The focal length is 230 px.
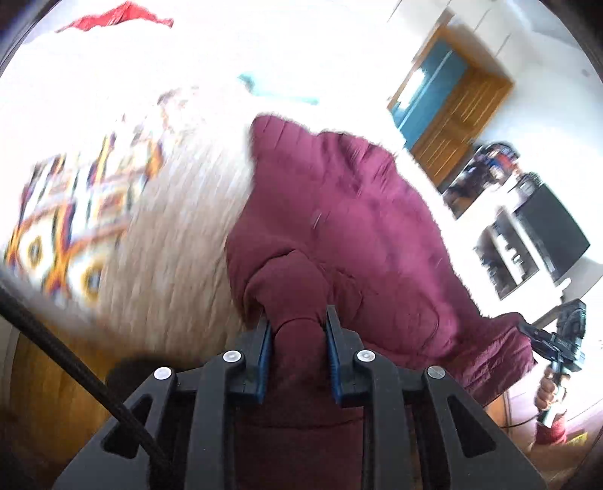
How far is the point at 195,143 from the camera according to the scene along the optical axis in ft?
1.330

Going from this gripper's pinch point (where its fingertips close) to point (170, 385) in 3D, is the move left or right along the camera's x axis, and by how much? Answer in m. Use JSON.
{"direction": "left", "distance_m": 0.043}

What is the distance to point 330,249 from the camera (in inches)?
13.42

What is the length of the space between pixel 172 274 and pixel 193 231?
0.070m

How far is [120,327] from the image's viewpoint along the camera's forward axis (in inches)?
6.82

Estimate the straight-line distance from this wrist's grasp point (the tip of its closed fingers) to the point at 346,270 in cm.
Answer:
20.4

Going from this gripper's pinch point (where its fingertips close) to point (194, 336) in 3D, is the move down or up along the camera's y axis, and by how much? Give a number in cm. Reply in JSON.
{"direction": "down", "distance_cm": 5.1}

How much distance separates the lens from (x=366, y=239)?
388 millimetres

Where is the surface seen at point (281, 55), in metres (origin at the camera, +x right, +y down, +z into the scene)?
(-0.164, -1.779, 1.538)

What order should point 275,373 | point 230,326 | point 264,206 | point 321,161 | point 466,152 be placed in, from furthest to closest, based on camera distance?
point 466,152, point 321,161, point 264,206, point 230,326, point 275,373

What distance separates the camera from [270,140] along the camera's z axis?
17.63 inches

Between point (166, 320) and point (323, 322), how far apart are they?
180mm

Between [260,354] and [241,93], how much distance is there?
986 millimetres

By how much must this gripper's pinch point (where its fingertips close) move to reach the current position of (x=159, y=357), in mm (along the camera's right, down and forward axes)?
(-136, 67, 48)

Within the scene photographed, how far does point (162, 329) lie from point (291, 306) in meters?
0.167

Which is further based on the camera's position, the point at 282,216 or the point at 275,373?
the point at 282,216

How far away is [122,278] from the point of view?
0.200 m

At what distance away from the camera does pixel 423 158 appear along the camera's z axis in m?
2.824

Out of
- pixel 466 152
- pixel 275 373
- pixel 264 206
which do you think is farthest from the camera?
pixel 466 152

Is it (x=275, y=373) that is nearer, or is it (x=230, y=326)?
(x=275, y=373)

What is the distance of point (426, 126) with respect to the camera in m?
2.772

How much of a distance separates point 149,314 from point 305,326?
0.185 metres

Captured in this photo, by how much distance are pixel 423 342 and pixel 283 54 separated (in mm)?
2319

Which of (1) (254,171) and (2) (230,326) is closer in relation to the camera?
(2) (230,326)

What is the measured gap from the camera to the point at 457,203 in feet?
6.956

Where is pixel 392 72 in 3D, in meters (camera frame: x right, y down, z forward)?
(0.957, -1.855, 1.721)

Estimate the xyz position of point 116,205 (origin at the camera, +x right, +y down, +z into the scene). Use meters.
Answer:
(-0.263, -0.067, 0.252)
